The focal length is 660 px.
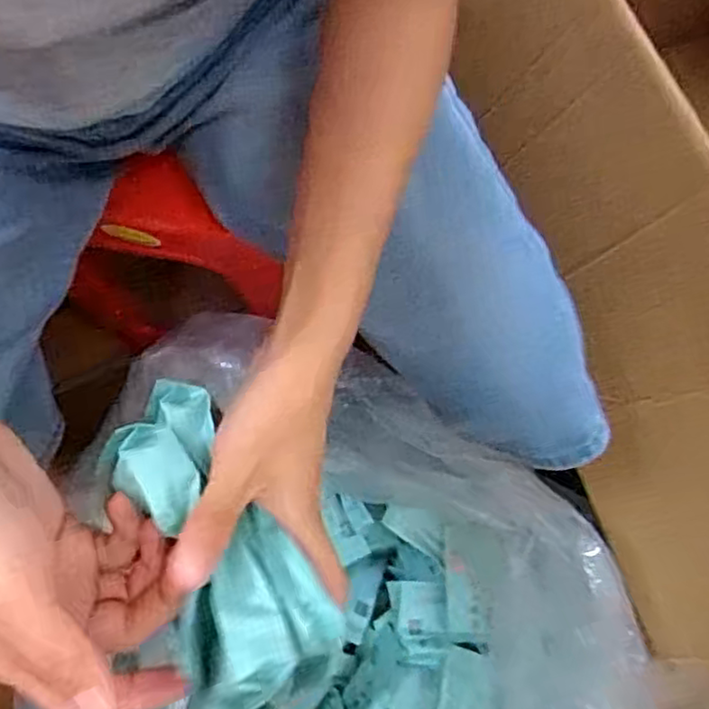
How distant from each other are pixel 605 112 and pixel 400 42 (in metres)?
0.234

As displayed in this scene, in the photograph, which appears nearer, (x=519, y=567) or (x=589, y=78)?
(x=589, y=78)

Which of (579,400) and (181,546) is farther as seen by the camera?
(579,400)

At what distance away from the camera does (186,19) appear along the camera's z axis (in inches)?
14.15

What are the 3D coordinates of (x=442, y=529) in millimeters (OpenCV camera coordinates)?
(89, 172, 663)

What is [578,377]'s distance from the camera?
0.443m

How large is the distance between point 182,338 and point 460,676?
0.426m

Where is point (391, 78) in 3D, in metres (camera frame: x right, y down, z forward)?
(0.019, -0.141, 0.322)

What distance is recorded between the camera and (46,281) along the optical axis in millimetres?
490

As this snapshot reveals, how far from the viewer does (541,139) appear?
1.747ft

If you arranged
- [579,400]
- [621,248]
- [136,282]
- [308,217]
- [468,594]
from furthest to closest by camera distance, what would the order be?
1. [136,282]
2. [468,594]
3. [621,248]
4. [579,400]
5. [308,217]

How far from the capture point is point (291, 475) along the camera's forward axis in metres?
0.308

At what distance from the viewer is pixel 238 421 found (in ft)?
1.003

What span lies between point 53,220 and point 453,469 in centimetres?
36.2

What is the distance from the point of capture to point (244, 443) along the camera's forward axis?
0.302 m

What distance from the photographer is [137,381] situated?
64.1 centimetres

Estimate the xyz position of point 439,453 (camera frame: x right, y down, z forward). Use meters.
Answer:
(0.073, 0.082, 0.560)

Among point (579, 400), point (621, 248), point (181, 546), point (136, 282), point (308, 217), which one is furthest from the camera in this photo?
point (136, 282)

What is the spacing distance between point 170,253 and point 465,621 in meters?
0.449

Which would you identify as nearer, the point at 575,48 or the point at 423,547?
the point at 575,48

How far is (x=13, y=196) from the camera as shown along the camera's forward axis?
44.2 cm

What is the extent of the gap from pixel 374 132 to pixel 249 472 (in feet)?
0.574

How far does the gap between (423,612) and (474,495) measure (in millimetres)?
202
